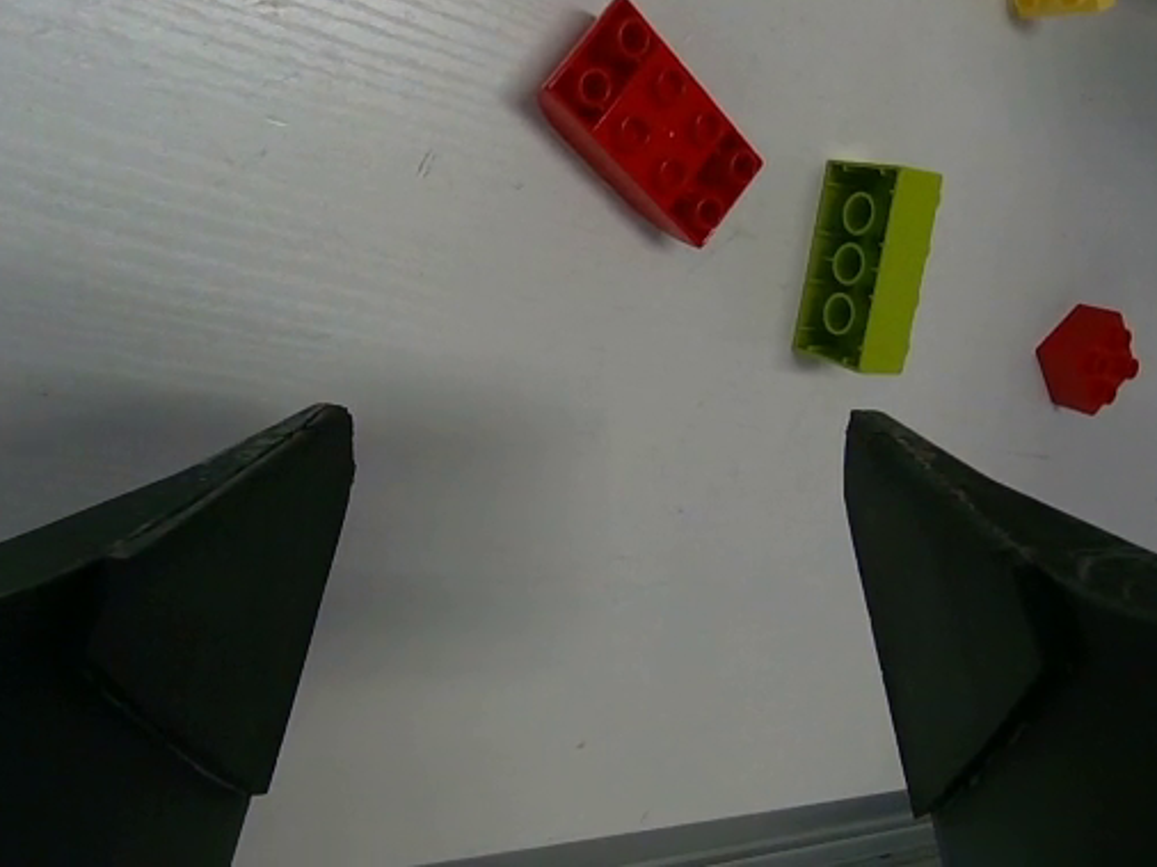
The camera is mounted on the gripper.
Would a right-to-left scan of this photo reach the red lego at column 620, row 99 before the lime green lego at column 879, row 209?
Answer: No
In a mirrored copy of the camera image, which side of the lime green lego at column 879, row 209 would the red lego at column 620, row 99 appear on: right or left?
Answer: Right
